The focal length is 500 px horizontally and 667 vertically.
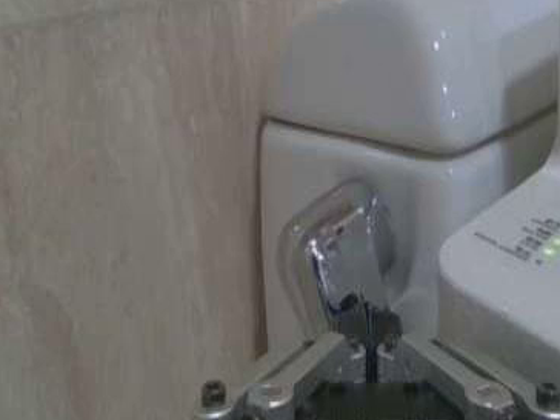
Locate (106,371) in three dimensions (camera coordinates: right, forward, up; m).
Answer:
(-0.107, 0.334, -0.075)

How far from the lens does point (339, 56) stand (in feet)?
0.911

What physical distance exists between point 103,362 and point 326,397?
0.227 m

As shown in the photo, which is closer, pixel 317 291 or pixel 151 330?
pixel 317 291

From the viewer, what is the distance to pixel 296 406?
0.137 m

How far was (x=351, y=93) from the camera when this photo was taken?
27.3 centimetres

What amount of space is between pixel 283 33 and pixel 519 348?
0.289 m

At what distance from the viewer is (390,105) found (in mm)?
252

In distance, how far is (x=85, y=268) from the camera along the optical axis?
0.321 metres

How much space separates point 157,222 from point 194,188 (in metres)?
0.031

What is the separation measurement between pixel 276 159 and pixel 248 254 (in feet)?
0.260

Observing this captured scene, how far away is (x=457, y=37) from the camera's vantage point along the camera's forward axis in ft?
0.768

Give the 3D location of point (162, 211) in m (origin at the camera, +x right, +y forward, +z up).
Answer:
(-0.078, 0.348, 0.000)

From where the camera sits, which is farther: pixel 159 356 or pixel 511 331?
pixel 159 356

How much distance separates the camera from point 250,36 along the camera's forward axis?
378 mm

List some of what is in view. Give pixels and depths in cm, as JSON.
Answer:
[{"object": "chrome flush lever", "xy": [339, 245], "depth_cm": 21.4}]

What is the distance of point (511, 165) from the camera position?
0.243m

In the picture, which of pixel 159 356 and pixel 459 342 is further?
pixel 159 356
